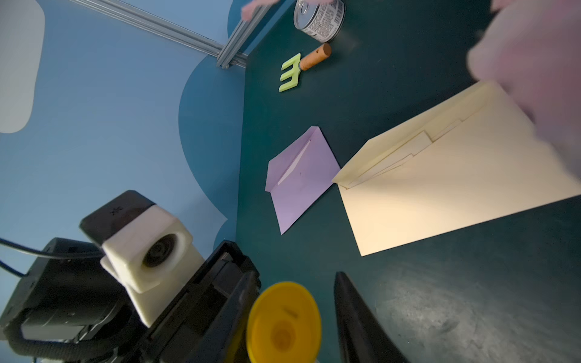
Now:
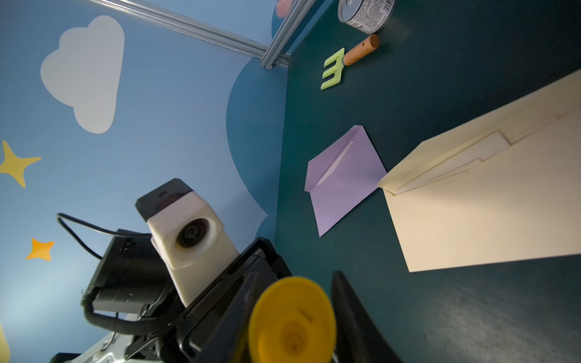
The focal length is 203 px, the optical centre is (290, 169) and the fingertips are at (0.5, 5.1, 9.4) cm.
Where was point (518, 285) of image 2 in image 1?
[440, 254]
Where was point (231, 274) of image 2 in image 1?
[198, 283]
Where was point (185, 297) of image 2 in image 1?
[147, 317]
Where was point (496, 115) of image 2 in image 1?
[422, 118]
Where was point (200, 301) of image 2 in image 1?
[165, 318]
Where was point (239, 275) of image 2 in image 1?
[208, 283]
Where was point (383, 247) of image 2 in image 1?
[338, 237]
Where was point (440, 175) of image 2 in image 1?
[382, 169]
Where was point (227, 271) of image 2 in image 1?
[192, 281]
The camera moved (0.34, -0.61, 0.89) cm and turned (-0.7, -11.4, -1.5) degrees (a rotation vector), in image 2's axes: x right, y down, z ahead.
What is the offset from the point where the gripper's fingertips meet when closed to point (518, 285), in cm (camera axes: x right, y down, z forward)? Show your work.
Same point in image 1: (440, 254)
Lens distortion: small
With the camera's turn undone = (440, 254) rotated by (0.7, 11.4, 1.5) degrees = (510, 273)
Shift in y = 273 - 285 = -12 px
Pixels from centre = 273 - 169 = 104 px
Depth = (focal length * move down - pixels from centre * move ahead) / shift = (203 * (-0.61) - 104 * 0.89) / (-12) = (-123.83 - 92.56) / (-12) = -216.39 / (-12) = 18.0 cm
Right of the camera: about 20.1 cm
Down from the camera: about 9.6 cm
Offset = (right, down, depth) - fingertips = (20.1, 9.6, 18.0) - (0.5, 5.1, 9.4) = (19.6, 4.5, 8.6) cm
Is that point where the fingertips would close? no
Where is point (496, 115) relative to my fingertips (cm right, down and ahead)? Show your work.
Same point in image 1: (422, 118)
Lens distortion: small
With the camera's turn undone = (422, 118) rotated by (0.7, 11.4, 1.5) degrees = (491, 111)
Shift in x = 491 - 496 = -5 px, too small to triangulate
Depth by eye: about 19.3 cm
Right of the camera: about 19.6 cm
Down from the camera: about -4.7 cm
Offset = (right, down, depth) - fingertips = (19.6, -4.7, 19.3) - (0.5, 5.1, 9.4) = (19.1, -9.8, 9.9) cm
Is that point where the fingertips would close? no
